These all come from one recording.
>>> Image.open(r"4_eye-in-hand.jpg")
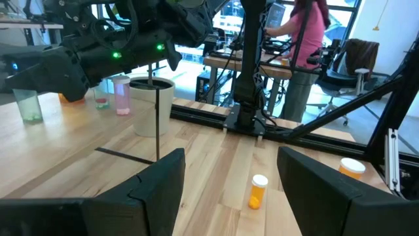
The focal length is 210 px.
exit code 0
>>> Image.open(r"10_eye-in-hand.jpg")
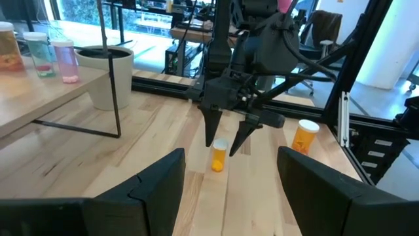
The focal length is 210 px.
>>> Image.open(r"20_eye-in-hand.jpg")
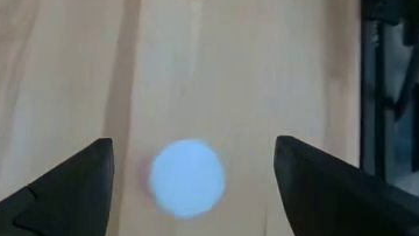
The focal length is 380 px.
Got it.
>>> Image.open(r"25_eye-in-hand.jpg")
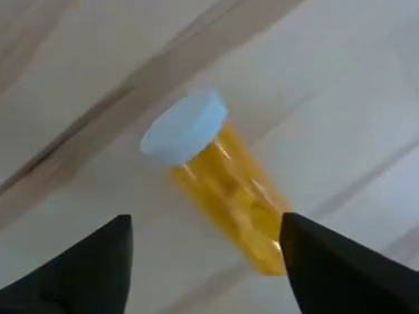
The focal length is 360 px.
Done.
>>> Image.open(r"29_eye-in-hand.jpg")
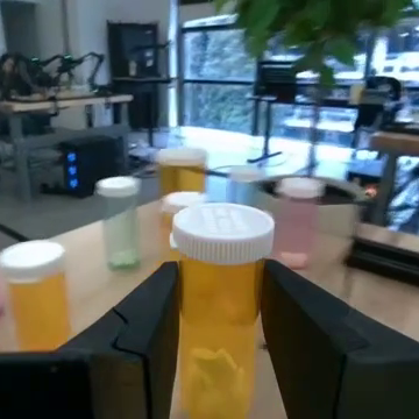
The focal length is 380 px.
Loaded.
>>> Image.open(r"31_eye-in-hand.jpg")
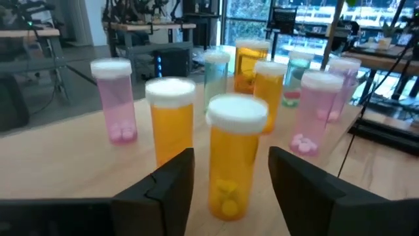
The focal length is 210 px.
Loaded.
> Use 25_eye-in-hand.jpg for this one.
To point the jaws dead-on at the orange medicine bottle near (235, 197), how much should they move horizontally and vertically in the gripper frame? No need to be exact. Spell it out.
Right one centimetre; up one centimetre.
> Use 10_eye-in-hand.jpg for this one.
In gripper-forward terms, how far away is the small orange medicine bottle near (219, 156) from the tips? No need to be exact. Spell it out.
Twenty-five centimetres.
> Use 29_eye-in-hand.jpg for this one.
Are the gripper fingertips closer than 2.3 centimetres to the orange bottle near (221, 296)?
Yes.
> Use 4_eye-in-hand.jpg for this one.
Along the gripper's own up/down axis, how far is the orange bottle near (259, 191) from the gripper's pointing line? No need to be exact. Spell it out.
Down nineteen centimetres.
